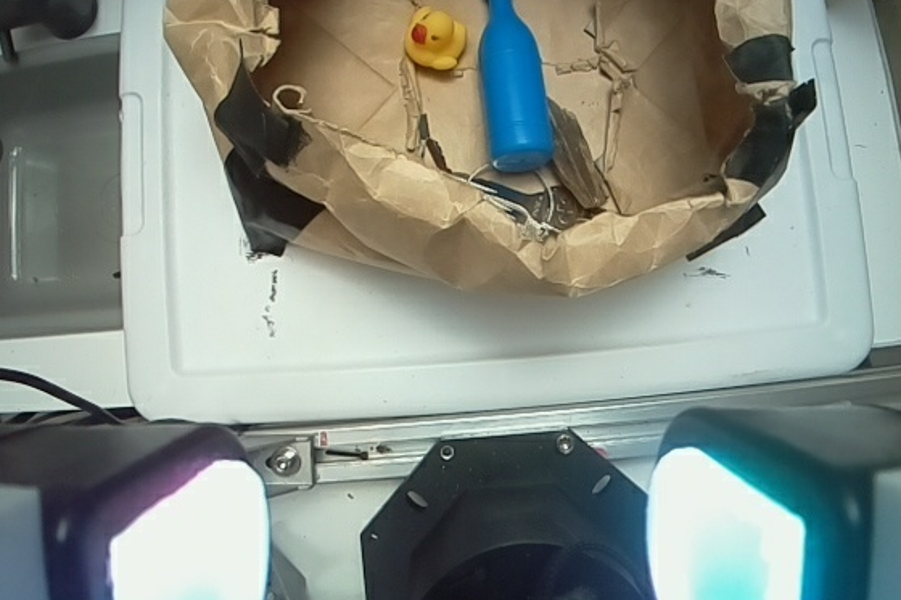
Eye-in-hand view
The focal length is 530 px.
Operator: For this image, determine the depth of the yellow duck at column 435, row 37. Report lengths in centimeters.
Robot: 30.4
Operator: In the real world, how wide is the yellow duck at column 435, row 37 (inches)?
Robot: 1.4
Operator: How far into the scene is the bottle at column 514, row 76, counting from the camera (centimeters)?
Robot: 29.1
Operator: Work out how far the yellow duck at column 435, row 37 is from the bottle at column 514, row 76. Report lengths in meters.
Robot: 0.053
